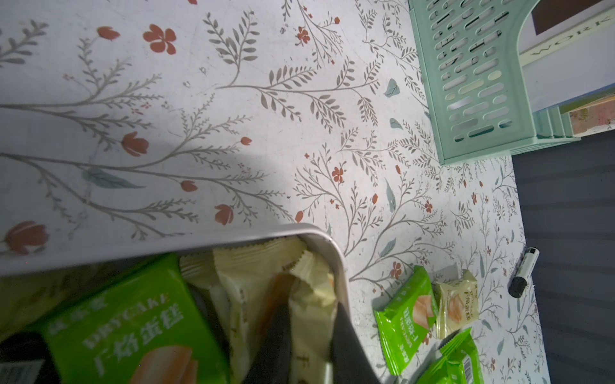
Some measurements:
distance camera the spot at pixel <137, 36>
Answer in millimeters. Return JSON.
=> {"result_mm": 118}
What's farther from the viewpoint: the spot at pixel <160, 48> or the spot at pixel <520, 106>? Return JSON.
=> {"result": "spot at pixel <520, 106>"}
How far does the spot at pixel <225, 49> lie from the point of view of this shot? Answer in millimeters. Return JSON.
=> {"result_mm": 144}
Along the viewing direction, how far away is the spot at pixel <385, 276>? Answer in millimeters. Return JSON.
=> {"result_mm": 199}
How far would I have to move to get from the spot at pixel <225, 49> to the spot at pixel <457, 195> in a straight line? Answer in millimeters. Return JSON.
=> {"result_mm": 316}
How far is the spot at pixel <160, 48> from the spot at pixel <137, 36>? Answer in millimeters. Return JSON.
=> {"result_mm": 11}
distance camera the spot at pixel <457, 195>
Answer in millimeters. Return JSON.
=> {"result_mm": 295}
